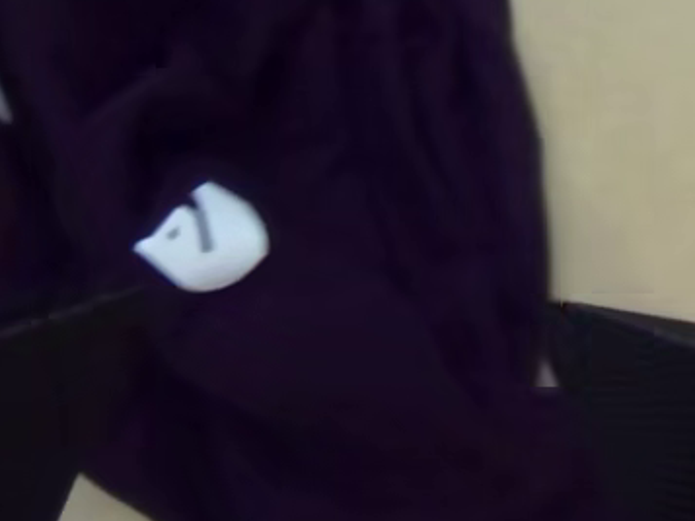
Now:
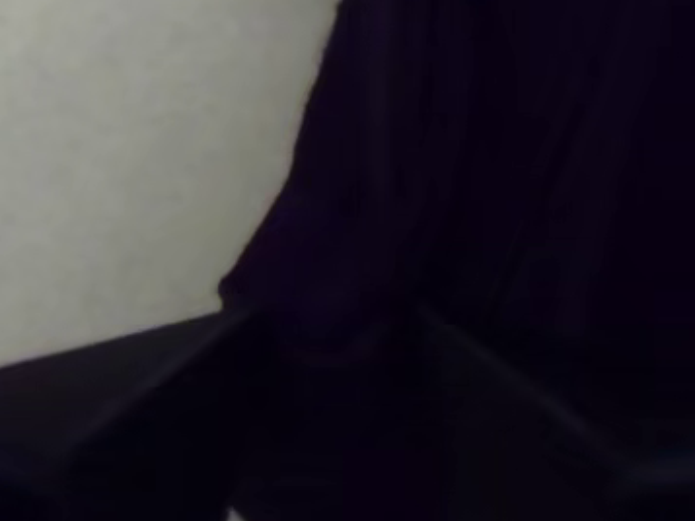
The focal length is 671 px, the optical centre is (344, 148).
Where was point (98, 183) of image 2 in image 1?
out of view
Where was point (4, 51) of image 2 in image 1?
out of view
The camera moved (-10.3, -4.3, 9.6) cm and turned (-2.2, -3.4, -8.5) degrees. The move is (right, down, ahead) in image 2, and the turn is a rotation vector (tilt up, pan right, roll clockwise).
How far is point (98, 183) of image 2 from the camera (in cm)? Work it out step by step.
Same point in image 1: out of view, so can't triangulate
Depth by eye ~ 19.0 cm
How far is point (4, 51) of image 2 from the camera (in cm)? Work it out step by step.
Same point in image 1: out of view, so can't triangulate
Depth by eye ~ 20.5 cm
